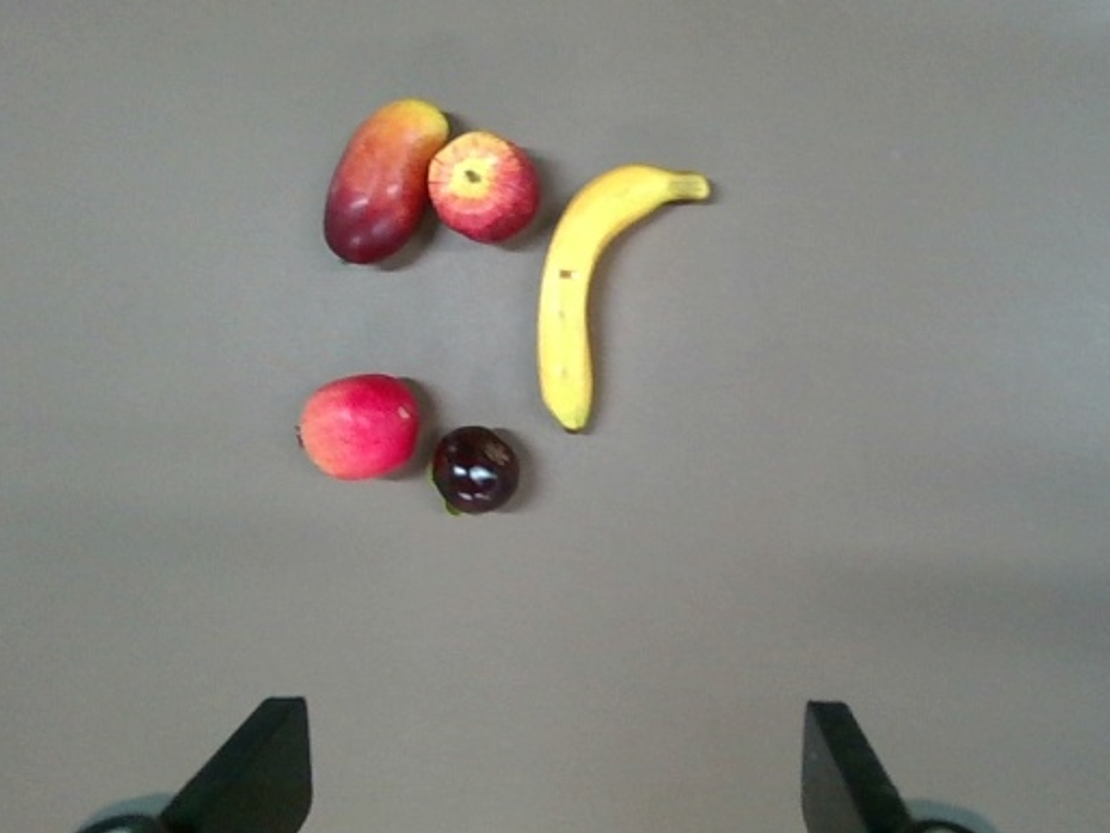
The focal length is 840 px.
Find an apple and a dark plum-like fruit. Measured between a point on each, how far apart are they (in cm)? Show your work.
Apple: pixel (483, 180), depth ~ 53.7 cm
Dark plum-like fruit: pixel (474, 472), depth ~ 56.1 cm
Gap in the image plane ~ 18.9 cm
Depth gap = 56.1 - 53.7 = 2.4 cm
Distance = sqrt(gap in the image plane**2 + depth gap**2) = sqrt(18.9**2 + 2.4**2) = 19.1 cm
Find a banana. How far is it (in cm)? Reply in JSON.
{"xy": [624, 195], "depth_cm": 54.9}
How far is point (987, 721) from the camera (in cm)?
56.3
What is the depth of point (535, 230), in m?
0.60
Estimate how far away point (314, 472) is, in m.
0.64
